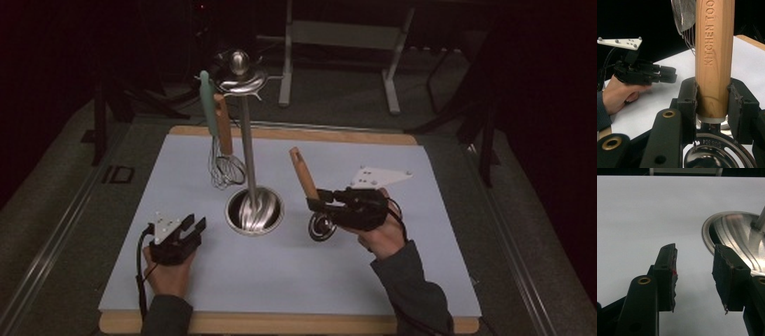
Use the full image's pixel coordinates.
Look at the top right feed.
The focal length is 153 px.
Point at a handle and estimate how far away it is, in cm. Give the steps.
Position in the image: (714, 59)
Opposite edges: (695, 61), (731, 62)
Apparent size = sqrt((731 - 695)**2 + (62 - 61)**2) = 36 px
Actual size ~ 2.2 cm
Depth = focal length * actual size / apparent size = 153 * 2.2 / 36 = 9.4 cm
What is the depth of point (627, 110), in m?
0.385
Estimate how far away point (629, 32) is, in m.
1.100
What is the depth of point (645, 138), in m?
0.068
